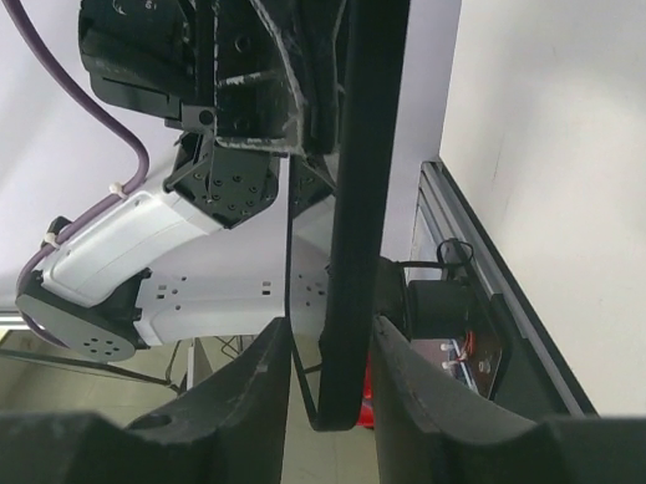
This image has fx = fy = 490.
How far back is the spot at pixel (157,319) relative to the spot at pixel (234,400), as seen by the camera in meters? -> 0.373 m
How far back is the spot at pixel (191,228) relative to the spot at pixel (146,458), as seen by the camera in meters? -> 0.316 m
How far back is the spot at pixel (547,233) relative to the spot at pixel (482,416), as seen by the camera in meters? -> 0.281 m
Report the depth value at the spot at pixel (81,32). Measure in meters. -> 0.265 m
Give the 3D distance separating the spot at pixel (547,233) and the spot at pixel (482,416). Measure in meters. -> 0.316 m
